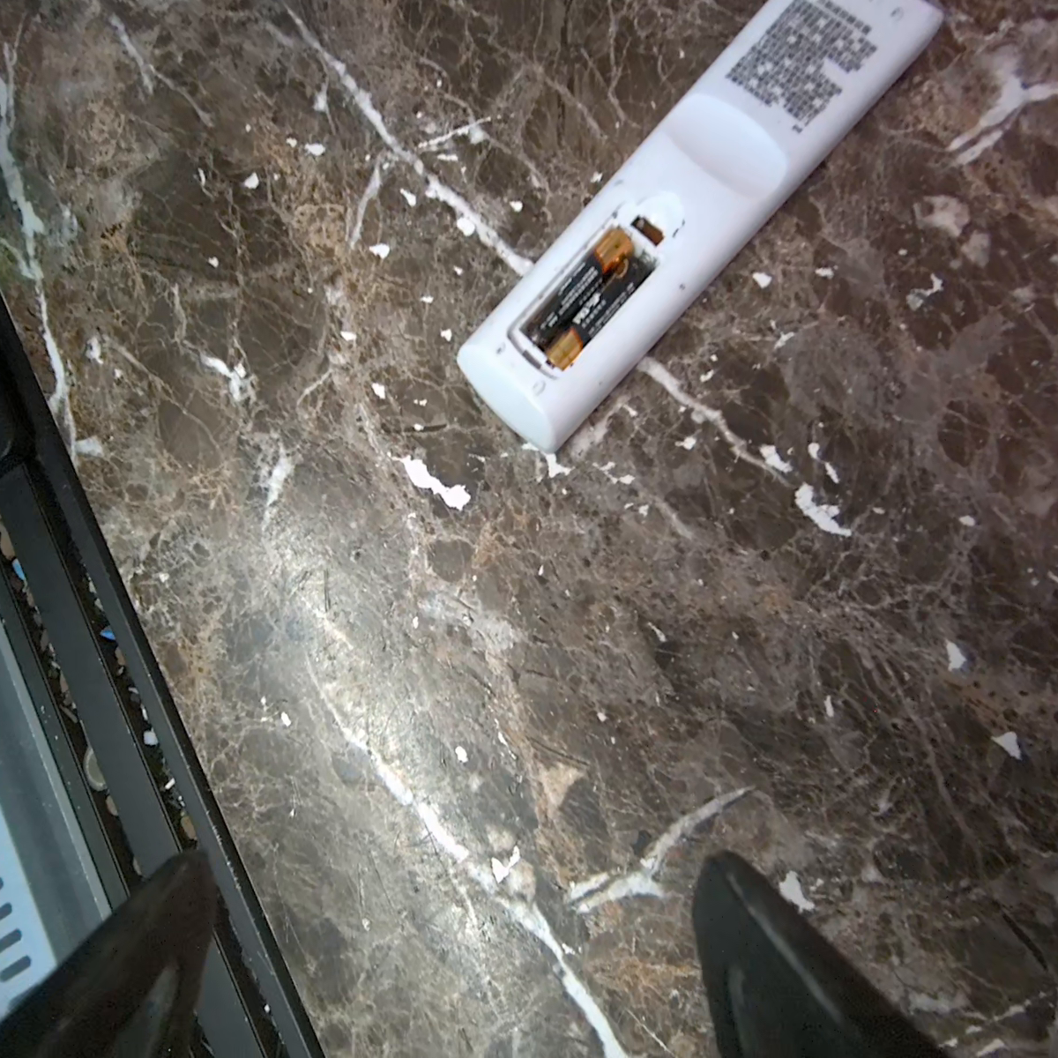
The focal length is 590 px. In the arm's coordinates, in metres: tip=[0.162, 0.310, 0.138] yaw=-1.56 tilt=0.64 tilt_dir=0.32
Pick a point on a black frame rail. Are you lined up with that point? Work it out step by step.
Black frame rail: pixel (253, 1019)
Where the gripper would land, going straight down: (519, 746)
Offset right in the picture ≈ -0.105 m
Offset up in the picture ≈ -0.099 m
Picture right, in the arm's axes = (cos(yaw), sin(yaw)) = (cos(-1.56), sin(-1.56)) = (0.011, -1.000)
Picture up, in the arm's axes = (-sin(yaw), cos(yaw)) = (1.000, 0.011)
Move = offset right * picture right + offset up * picture up = -0.105 * (0.011, -1.000) + (-0.099) * (1.000, 0.011) = (-0.100, 0.104) m
Goal = tip + move = (0.162, 0.310) + (-0.100, 0.104) = (0.062, 0.414) m
Distance to move = sqrt((-0.100)^2 + 0.104^2) = 0.144 m
Lined up (within 0.02 m)? 0.144 >= 0.02, so no
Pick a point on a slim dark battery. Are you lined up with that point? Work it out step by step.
Slim dark battery: pixel (611, 251)
Where the gripper would land, going straight down: (519, 746)
Offset right in the picture ≈ 0.037 m
Offset up in the picture ≈ 0.160 m
Picture right, in the arm's axes = (cos(yaw), sin(yaw)) = (cos(-1.56), sin(-1.56)) = (0.011, -1.000)
Picture up, in the arm's axes = (-sin(yaw), cos(yaw)) = (1.000, 0.011)
Move = offset right * picture right + offset up * picture up = 0.037 * (0.011, -1.000) + 0.160 * (1.000, 0.011) = (0.160, -0.035) m
Goal = tip + move = (0.162, 0.310) + (0.160, -0.035) = (0.322, 0.275) m
Distance to move = sqrt(0.160^2 + (-0.035)^2) = 0.164 m
Lined up (within 0.02 m)? 0.164 >= 0.02, so no
